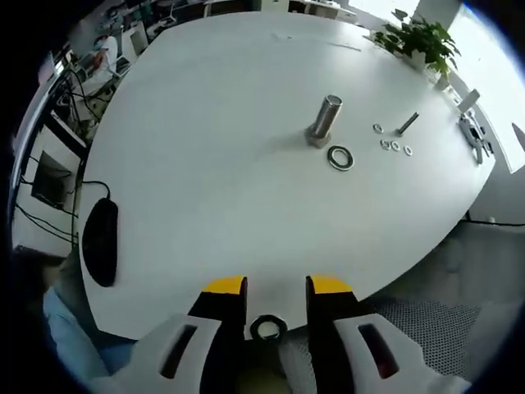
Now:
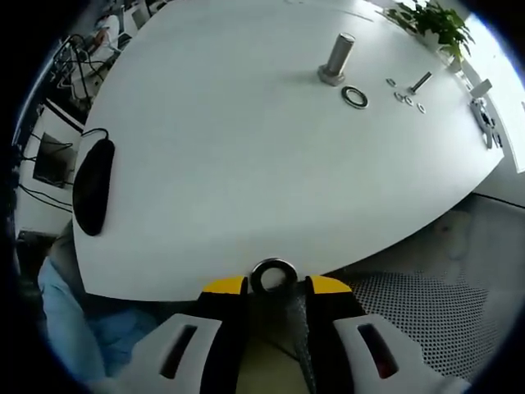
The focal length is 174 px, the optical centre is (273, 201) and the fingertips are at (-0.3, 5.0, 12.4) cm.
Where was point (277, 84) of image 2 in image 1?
[264, 152]
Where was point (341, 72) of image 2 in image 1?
[327, 134]
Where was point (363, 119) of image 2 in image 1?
[348, 179]
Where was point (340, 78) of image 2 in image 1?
[327, 139]
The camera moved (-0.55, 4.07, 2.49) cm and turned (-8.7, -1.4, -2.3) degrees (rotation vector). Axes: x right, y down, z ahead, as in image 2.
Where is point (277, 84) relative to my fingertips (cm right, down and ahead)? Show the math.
Match in image 1: (264, 152)
Lens distortion: too large to triangulate
Estimated depth ≈ 15.3 cm
Right of the camera ≈ 0.5 cm
Down from the camera ≈ -12.3 cm
From the fingertips = (right, down, depth) - fingertips = (0.5, -12.3, 15.3) - (-0.3, 5.0, 12.4) = (0.8, -17.3, 2.9) cm
Is that point where the fingertips would close? no
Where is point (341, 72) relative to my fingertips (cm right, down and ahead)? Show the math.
Match in image 1: (327, 134)
Lens distortion: too large to triangulate
Estimated depth ≈ 14.3 cm
Right of the camera ≈ 7.6 cm
Down from the camera ≈ -14.3 cm
From the fingertips = (right, down, depth) - fingertips = (7.6, -14.3, 14.3) - (-0.3, 5.0, 12.4) = (7.9, -19.3, 1.9) cm
Is that point where the fingertips would close? no
